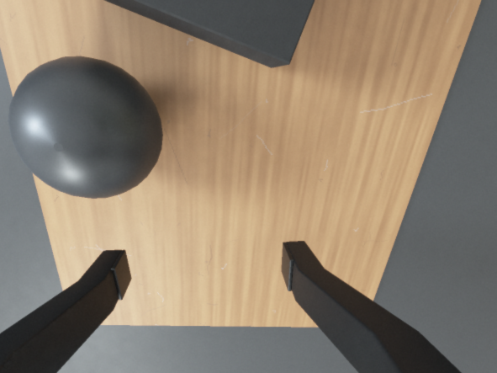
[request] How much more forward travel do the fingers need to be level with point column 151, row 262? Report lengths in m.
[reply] Around 0.063 m forward.
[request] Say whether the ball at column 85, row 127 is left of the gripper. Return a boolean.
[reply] true
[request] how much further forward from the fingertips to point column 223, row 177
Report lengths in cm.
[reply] About 6.1 cm, forward only.
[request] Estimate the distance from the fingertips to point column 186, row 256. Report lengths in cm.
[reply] It measures 7.7 cm.
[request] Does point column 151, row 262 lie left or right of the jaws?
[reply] Hmm, left.
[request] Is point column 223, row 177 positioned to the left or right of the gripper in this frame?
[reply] right
